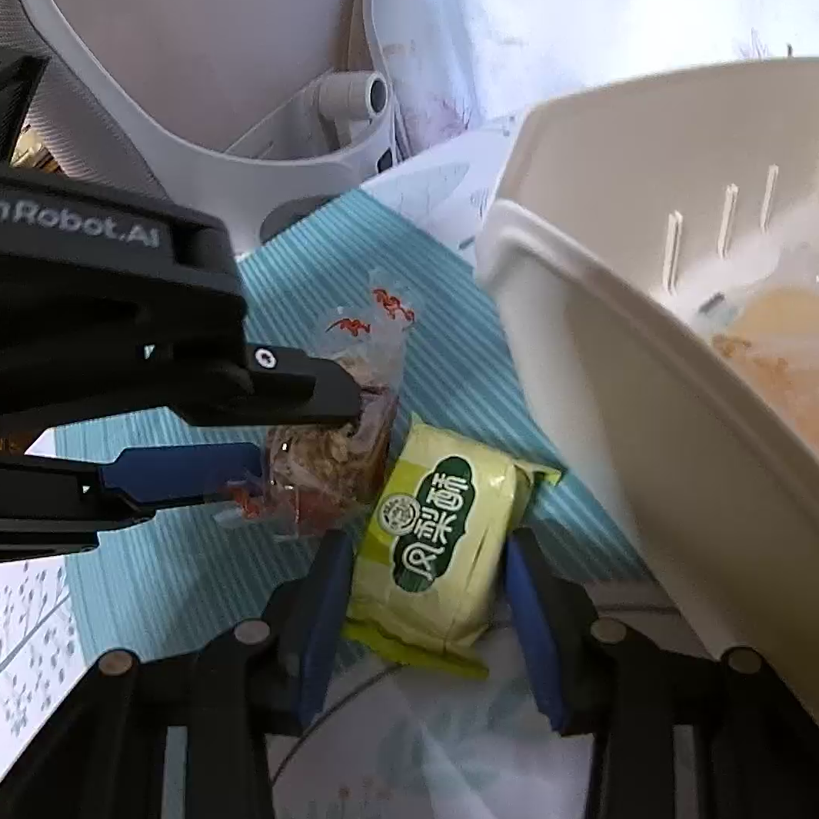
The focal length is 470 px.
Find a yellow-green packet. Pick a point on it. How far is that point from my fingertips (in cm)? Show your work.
Where the fingertips would meet: at (431, 549), depth ≈ 12.9 cm
Yellow-green packet: at (454, 495), depth ≈ 12.4 cm
Ahead = object depth − fingertip depth = 12.4 − 12.9 = -0.5 cm
Right of the fingertips ≈ 0.6 cm
Down from the fingertips ≈ -1.6 cm
Straight-line distance = √(ahead² + right² + down²) = √((-0.5)² + 0.6² + (-1.6)²) = 1.8 cm
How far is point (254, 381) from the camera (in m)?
0.108
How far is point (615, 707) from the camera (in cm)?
5.8
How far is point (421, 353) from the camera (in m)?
0.184
